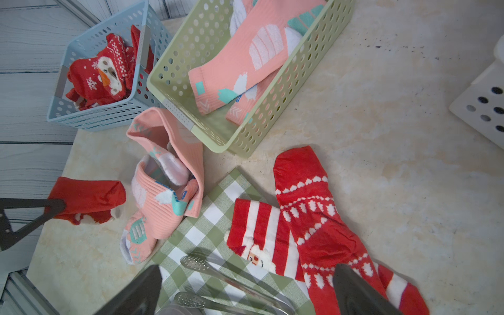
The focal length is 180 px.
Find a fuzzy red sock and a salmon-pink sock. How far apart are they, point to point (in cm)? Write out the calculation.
Fuzzy red sock: pixel (90, 198), depth: about 30.0 cm
Salmon-pink sock: pixel (254, 54), depth: about 27.0 cm
Gap across the image: about 34.9 cm
Depth gap = 30.0 - 27.0 = 3.0 cm
Straight-line distance = sqrt(gap across the image^2 + depth gap^2) = sqrt(34.9^2 + 3.0^2) = 35.0 cm
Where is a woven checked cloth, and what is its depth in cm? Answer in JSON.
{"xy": [198, 235], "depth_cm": 28.2}
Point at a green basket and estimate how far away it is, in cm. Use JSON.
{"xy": [202, 36], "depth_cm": 31.4}
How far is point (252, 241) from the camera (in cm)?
24.0
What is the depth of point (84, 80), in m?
0.371
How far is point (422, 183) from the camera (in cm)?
20.4
